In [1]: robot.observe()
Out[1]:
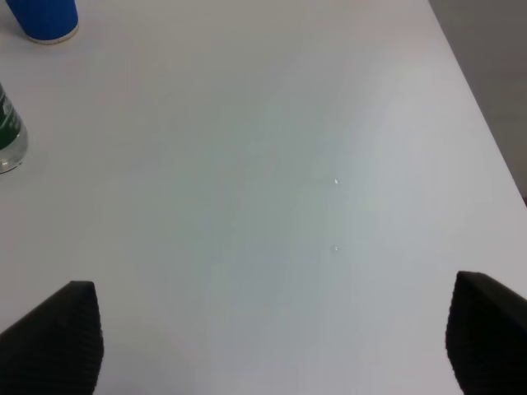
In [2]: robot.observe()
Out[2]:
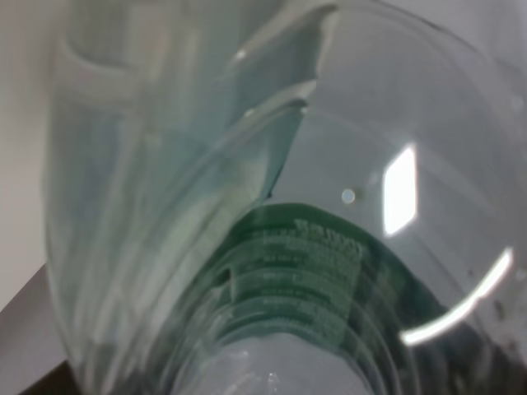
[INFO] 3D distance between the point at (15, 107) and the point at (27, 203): 0.076 m
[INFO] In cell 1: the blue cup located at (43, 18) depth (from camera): 0.497 m
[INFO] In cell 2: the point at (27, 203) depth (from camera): 0.302 m
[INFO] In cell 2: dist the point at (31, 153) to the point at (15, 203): 0.032 m
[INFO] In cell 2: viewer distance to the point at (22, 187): 0.289 m
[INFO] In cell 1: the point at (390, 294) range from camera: 0.373 m
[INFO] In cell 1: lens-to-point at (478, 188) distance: 0.434 m
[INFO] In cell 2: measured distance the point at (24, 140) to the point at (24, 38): 0.062 m
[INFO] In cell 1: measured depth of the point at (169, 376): 0.335 m
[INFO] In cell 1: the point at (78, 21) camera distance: 0.544 m
